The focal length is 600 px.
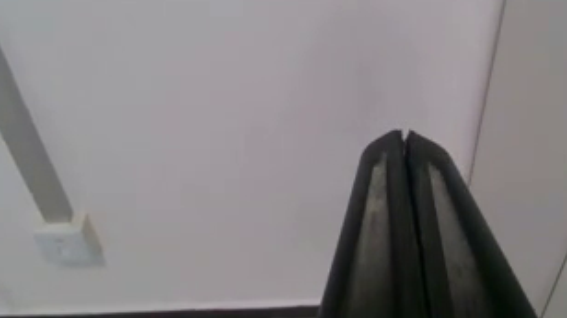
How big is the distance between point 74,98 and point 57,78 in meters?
0.03

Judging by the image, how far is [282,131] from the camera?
30.32 inches

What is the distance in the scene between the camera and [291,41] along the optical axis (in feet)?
2.24

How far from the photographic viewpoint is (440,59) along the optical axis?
0.69 meters

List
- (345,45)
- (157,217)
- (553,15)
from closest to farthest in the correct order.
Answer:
(553,15)
(345,45)
(157,217)

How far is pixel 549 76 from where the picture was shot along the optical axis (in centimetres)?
51.2

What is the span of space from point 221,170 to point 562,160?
1.495ft

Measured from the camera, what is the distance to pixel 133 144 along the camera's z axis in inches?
31.20

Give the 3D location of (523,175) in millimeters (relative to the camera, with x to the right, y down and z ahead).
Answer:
(242, 17, 586)

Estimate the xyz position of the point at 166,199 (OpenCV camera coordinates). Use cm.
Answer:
(-15.8, 5.7, 86.0)

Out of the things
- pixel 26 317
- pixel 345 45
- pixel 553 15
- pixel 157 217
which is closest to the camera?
pixel 553 15

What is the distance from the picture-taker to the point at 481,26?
2.159ft

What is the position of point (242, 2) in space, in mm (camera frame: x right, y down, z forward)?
(-41, -165, 655)

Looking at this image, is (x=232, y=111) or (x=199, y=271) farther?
(x=199, y=271)

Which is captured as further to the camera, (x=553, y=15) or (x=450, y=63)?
(x=450, y=63)

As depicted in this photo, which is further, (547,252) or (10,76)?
(10,76)

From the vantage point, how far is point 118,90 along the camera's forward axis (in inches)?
29.04

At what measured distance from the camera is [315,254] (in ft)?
3.07

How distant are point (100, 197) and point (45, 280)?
0.23m

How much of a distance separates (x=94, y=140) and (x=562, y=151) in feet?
1.83

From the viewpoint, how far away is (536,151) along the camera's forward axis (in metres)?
0.55

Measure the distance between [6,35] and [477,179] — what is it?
0.57m

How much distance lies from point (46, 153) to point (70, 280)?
10.79 inches
